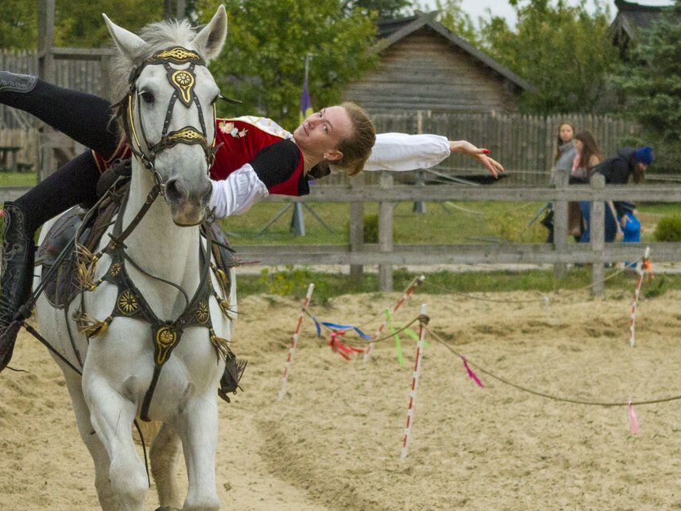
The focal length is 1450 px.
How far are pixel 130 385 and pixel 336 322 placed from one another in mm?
8855

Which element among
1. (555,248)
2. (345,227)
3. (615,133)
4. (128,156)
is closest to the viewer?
(128,156)

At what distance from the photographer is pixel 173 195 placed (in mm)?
4656

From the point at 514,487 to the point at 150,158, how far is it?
3.87 meters

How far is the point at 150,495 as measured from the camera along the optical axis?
25.8ft

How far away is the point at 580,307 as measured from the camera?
15.1 m

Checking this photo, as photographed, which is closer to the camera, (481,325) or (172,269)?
(172,269)

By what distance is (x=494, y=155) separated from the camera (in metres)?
37.9

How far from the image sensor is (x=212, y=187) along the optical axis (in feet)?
15.7

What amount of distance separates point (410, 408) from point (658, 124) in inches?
1040

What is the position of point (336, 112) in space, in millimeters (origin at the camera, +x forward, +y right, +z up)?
(5786, -18, 570)

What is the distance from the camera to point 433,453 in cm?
888

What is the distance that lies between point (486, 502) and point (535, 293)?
28.4 feet

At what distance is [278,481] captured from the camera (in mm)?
8562

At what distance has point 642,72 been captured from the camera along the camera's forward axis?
3445cm

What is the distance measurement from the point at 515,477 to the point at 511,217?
12.2m

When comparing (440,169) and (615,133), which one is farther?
(615,133)

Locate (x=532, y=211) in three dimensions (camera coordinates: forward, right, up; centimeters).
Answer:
(2462, 317, 74)

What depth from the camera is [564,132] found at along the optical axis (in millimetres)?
18096

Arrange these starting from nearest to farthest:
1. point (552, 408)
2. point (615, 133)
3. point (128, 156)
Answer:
point (128, 156), point (552, 408), point (615, 133)

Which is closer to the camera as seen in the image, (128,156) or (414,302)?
(128,156)

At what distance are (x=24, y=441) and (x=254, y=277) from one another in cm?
712

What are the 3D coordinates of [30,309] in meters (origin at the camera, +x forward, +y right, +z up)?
(6.38, -1.38, -0.24)
